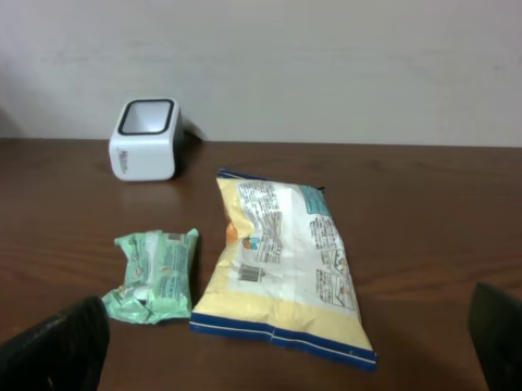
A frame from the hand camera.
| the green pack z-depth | 11 inches |
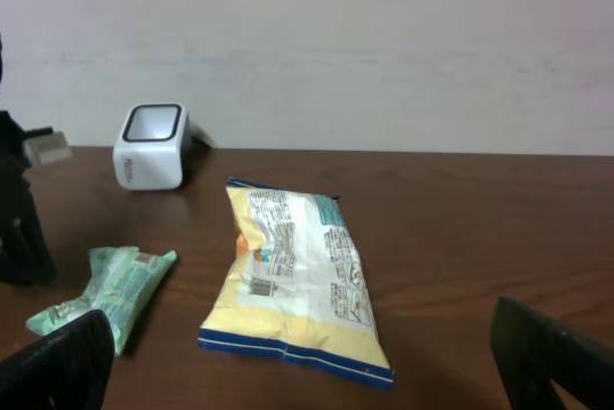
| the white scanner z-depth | 19 inches |
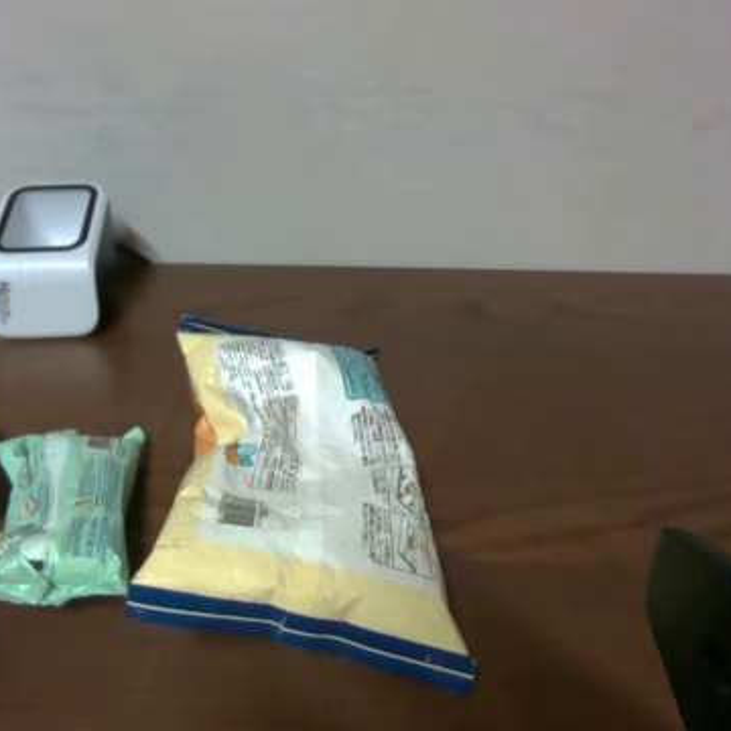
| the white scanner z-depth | 19 inches |
